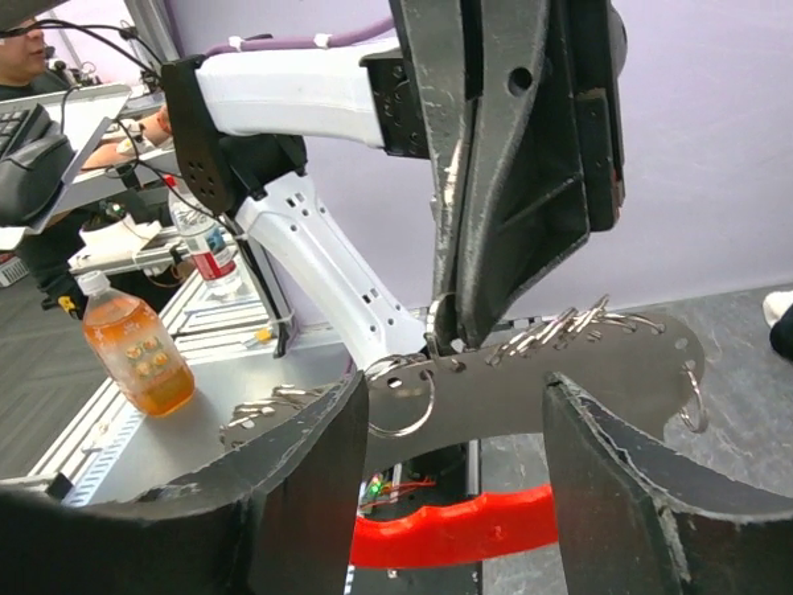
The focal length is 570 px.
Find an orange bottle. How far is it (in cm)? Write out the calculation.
Location: (126, 333)
Opposite edges: (87, 273), (174, 410)
Apparent size = sqrt((174 - 87)**2 + (410 - 273)**2) = 162 px
Real size ~ 20.7 cm
Depth = focal length * real size / apparent size = 570 * 20.7 / 162 = 72.8 cm
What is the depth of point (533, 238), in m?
0.201
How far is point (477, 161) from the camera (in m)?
0.172
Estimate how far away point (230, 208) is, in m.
0.472
